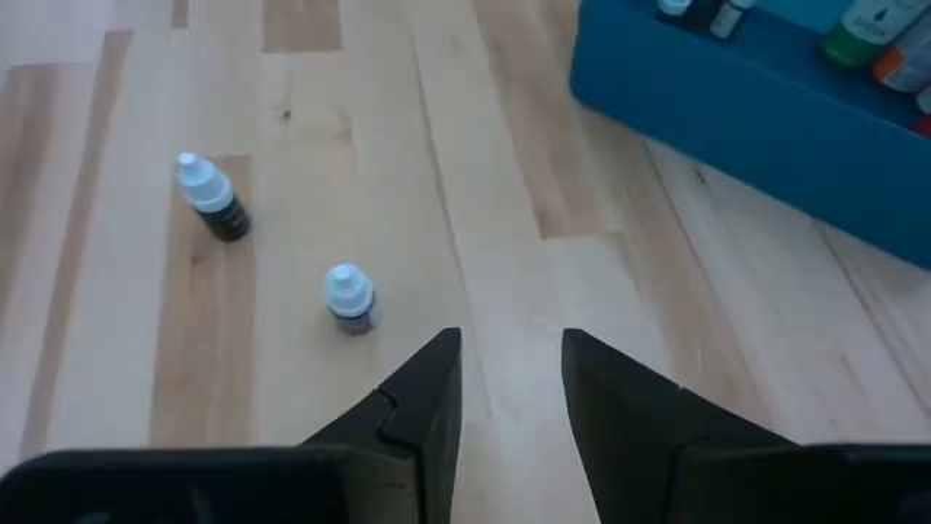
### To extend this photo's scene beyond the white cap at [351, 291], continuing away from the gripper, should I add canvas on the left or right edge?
left

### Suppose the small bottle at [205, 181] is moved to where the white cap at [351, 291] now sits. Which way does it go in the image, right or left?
right

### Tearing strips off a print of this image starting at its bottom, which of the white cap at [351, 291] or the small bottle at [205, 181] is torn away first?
the white cap

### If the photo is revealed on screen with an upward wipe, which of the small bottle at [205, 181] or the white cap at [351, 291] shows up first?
the white cap

